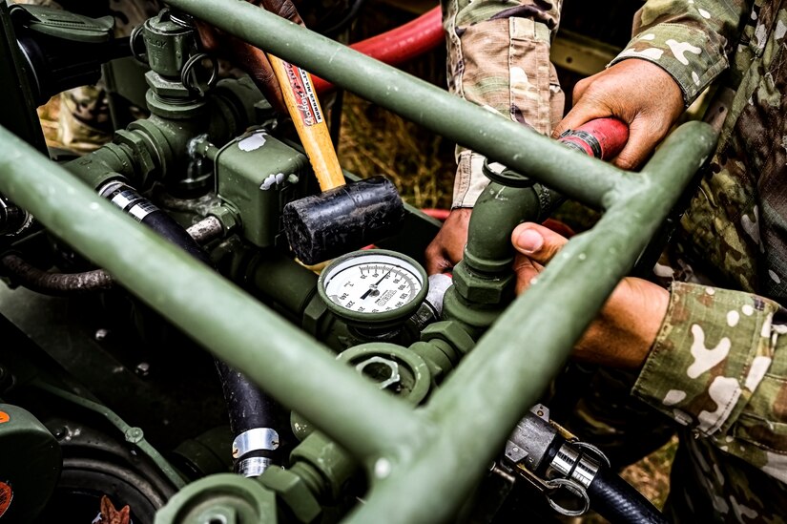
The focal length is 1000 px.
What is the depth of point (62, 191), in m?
0.690
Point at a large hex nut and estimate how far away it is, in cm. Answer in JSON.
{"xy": [483, 286], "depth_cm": 91.2}
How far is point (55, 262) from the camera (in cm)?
128.2
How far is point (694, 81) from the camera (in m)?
1.199
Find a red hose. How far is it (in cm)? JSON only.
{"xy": [398, 43], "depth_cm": 154.4}
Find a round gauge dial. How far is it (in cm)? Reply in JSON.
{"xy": [373, 286], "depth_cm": 97.9}
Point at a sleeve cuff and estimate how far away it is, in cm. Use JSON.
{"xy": [708, 357], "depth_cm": 94.4}
